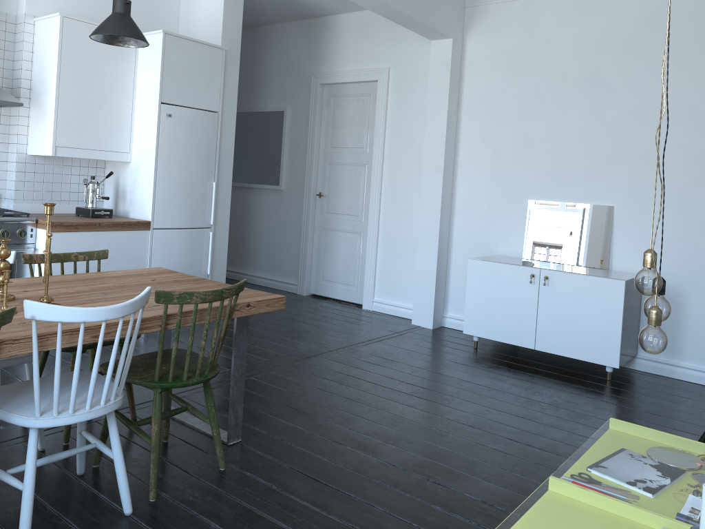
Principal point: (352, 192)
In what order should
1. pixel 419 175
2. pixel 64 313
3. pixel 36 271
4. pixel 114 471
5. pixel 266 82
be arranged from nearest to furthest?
pixel 64 313 < pixel 114 471 < pixel 36 271 < pixel 419 175 < pixel 266 82

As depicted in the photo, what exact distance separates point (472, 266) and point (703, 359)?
1758mm

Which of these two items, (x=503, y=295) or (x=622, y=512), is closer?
(x=503, y=295)

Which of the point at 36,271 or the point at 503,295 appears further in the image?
the point at 503,295

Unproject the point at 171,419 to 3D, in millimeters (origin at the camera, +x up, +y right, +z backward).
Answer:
(-1172, -935, -3124)

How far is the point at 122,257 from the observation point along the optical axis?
4578mm

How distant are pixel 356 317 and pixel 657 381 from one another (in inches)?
102

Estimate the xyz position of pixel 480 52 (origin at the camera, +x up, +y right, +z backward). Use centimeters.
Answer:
(127, 117, -554)

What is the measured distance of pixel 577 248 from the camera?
4914 mm

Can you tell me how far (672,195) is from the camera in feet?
14.9

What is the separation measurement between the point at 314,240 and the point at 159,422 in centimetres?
439

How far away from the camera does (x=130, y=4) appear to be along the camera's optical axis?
4132 mm

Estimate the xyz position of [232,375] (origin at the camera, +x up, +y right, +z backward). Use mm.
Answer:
(-868, -569, -2869)

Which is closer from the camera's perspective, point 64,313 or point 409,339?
point 64,313

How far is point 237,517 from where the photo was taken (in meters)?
2.27

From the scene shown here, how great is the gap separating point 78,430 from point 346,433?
1.29m

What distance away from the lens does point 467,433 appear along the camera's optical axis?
10.5 feet

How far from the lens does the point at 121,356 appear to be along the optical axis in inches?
85.2

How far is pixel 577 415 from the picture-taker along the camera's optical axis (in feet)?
11.7

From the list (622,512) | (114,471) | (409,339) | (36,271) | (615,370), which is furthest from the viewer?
(622,512)

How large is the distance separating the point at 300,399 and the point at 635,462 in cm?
614

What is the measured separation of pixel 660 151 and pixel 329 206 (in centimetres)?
334

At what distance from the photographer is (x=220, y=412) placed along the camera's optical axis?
327 cm
